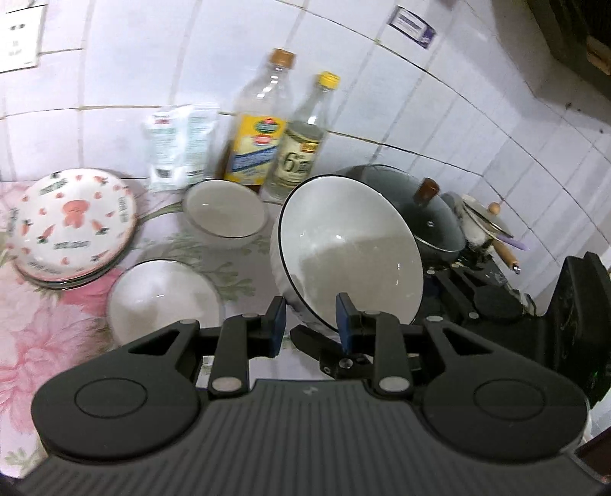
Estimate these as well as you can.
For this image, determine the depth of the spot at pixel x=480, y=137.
75.7 cm
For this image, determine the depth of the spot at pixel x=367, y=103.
52.2 cm
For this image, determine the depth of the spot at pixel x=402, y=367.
6.5 cm
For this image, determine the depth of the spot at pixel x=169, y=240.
37.2 cm
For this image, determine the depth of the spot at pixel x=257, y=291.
38.0 cm
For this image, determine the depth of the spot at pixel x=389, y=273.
21.3 cm
